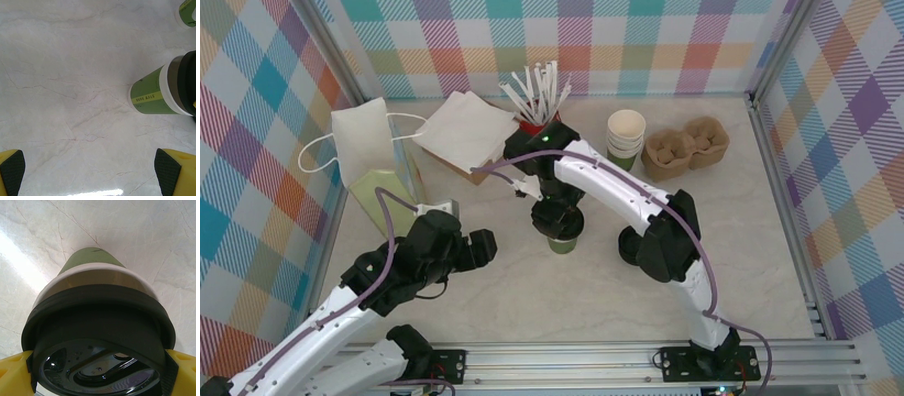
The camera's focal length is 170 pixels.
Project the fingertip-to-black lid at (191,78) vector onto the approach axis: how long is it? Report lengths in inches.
roughly 4.6 inches
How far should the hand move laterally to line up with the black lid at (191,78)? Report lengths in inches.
right: 4.8 inches
